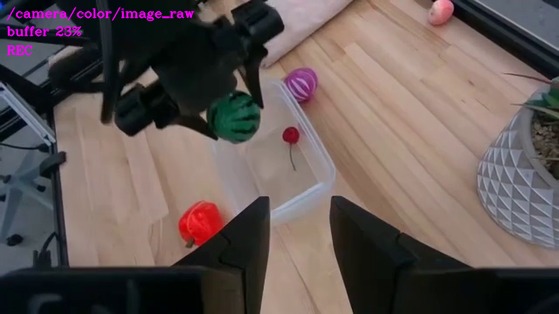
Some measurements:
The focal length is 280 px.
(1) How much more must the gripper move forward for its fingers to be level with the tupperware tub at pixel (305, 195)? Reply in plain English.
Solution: The tupperware tub at pixel (305, 195) is 24.3 cm ahead.
